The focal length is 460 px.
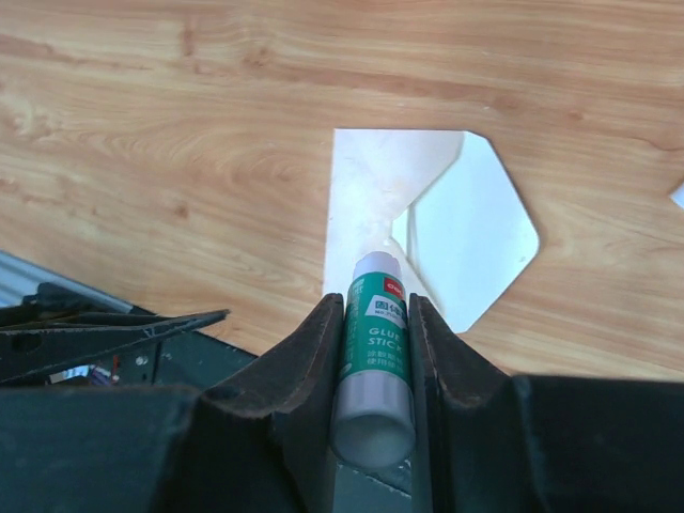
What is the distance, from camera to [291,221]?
16.63 inches

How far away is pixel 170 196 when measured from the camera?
0.485m

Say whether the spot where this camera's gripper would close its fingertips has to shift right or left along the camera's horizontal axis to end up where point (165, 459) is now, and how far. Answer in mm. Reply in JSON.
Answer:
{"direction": "left", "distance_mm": 18}

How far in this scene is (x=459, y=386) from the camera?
7.5 cm

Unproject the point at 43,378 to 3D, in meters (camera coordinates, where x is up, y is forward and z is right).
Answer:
(-0.047, 0.184, -0.115)

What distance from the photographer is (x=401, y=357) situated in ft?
0.375

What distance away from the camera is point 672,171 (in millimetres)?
287

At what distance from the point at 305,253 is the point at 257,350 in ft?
0.361

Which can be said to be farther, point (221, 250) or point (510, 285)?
point (221, 250)

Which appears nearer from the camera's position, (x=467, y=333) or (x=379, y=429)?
(x=379, y=429)

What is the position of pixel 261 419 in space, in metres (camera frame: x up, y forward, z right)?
(-0.017, 0.049, -0.008)

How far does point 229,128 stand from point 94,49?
0.209 meters

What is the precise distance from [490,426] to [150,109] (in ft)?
1.714

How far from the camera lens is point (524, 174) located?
0.330 metres

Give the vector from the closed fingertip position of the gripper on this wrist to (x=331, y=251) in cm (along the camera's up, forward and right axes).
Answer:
(2.1, 25.6, -1.3)

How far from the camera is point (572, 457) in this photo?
0.031m

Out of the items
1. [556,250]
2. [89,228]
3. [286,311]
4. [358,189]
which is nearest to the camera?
[556,250]

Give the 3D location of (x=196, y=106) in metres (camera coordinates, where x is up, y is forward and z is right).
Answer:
(0.149, 0.462, -0.143)

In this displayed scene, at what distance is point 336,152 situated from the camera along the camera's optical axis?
39.6cm

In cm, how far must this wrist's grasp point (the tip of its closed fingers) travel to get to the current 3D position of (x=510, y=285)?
22.7

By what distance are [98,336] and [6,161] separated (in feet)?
1.771

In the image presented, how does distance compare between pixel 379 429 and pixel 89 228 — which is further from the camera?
pixel 89 228

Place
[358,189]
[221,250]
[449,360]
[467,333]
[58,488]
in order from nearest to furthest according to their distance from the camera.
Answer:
1. [58,488]
2. [449,360]
3. [467,333]
4. [358,189]
5. [221,250]

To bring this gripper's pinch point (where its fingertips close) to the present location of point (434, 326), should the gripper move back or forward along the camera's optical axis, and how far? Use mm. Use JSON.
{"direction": "back", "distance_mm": 38}

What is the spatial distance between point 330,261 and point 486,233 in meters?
0.137

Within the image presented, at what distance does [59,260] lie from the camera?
572mm

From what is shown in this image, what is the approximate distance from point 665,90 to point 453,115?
0.466 ft
